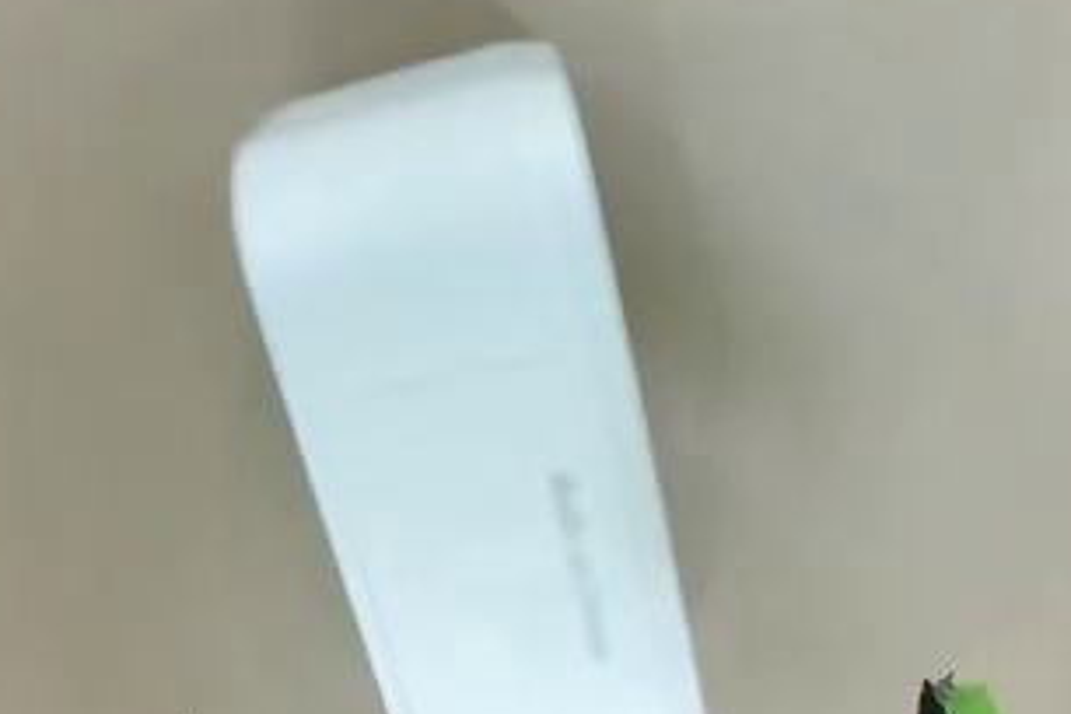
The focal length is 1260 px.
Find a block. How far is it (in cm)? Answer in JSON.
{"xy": [474, 449], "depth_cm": 16.9}
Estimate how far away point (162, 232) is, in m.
0.23
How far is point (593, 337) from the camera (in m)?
0.16
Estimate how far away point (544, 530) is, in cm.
17.3
